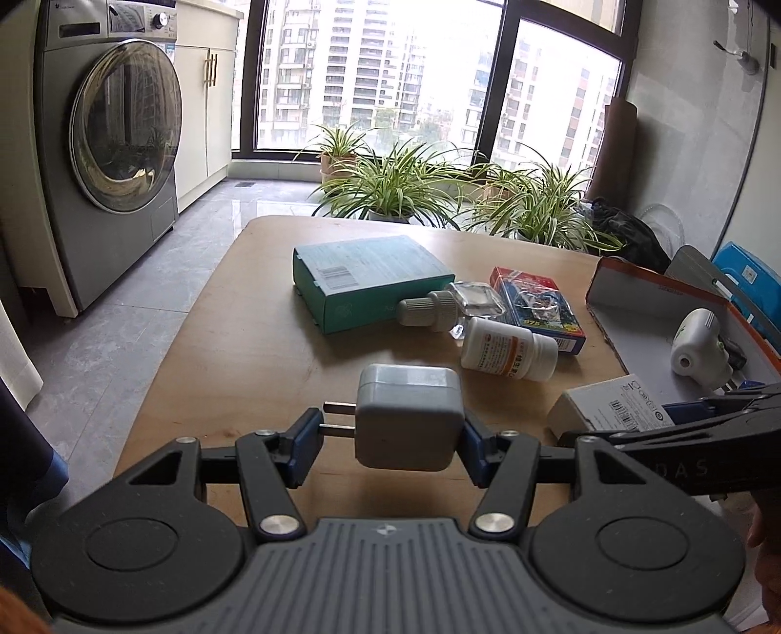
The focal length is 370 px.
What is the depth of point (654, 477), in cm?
6.5
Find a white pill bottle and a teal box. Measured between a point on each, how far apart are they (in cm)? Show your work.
White pill bottle: at (500, 348), depth ≈ 20.3 cm
Teal box: at (351, 283), depth ≈ 22.5 cm
Offset in the image plane ≈ 9.6 cm
Depth offset = 22.5 - 20.3 = 2.2 cm
Straight-line distance = √(offset in the image plane² + depth offset²) = √(9.6² + 2.2²) = 9.8 cm
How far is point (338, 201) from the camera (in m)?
1.32
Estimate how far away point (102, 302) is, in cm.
75.6
